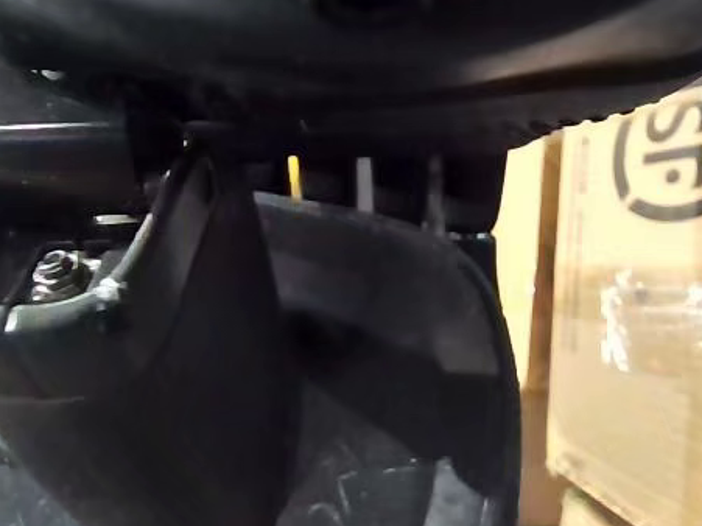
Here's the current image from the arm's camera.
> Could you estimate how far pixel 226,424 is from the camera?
Around 8.0 centimeters.
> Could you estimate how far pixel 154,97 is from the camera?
Around 5.9 centimeters.
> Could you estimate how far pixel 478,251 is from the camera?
Around 11.3 centimeters.
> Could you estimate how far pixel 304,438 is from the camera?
Around 10.5 centimeters.
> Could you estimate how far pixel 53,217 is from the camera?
Around 6.5 centimeters.
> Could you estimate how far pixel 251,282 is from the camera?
Around 8.4 centimeters.
